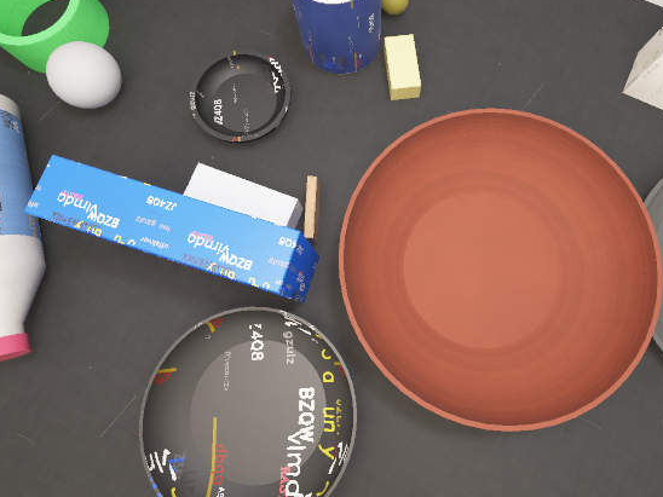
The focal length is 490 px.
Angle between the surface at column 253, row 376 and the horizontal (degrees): 0 degrees
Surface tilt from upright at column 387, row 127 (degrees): 90 degrees
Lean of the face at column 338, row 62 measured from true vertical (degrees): 0 degrees
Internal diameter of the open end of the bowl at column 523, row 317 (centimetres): 22 cm
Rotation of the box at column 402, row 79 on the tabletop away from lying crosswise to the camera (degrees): 84 degrees
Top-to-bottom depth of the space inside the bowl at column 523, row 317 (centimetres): 6 cm
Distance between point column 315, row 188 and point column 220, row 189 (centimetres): 8 cm
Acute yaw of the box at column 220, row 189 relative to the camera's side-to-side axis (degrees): 21 degrees
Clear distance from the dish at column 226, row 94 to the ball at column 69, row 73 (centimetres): 6 cm
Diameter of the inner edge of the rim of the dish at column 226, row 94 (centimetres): 8 cm
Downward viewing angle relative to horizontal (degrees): 80 degrees
